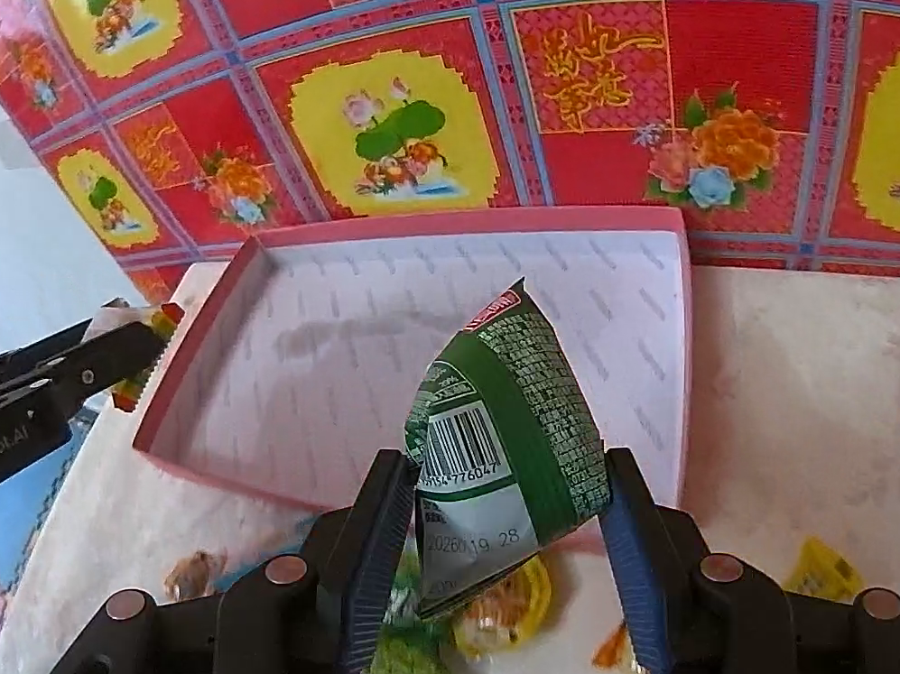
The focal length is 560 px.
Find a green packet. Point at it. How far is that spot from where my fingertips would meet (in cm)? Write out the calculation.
Where the fingertips would meet: pixel (511, 473), depth: about 12.9 cm
Green packet: pixel (504, 438), depth: about 10.2 cm
Forward = object depth - fingertip depth = 10.2 - 12.9 = -2.7 cm
Right of the fingertips: about -0.2 cm
Down from the fingertips: about -1.4 cm
Distance = sqrt(forward^2 + right^2 + down^2) = sqrt((-2.7)^2 + (-0.2)^2 + (-1.4)^2) = 3.0 cm
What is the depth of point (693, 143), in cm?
24.1
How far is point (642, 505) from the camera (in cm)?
9.4
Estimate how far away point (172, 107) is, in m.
0.285
